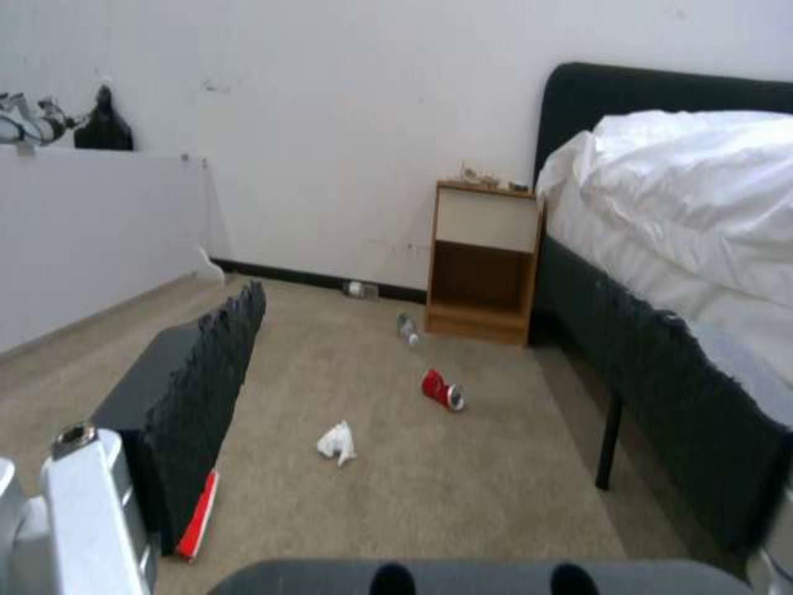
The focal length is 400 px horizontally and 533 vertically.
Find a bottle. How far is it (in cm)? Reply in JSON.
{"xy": [405, 327], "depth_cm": 145.4}
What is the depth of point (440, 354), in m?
1.38
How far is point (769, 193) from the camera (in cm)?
47.0
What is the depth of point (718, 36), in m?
1.55
